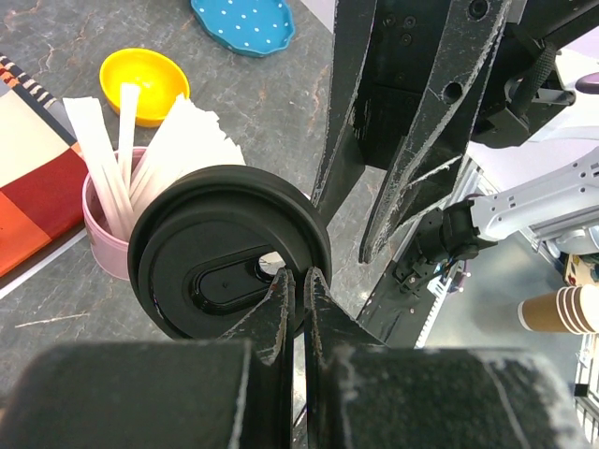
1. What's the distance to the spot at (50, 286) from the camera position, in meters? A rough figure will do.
0.42
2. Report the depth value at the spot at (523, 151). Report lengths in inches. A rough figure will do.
31
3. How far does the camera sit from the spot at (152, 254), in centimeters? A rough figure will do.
14
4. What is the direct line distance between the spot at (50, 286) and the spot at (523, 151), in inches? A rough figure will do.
35
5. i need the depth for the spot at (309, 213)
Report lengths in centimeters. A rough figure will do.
15
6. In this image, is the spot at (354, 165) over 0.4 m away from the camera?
No.
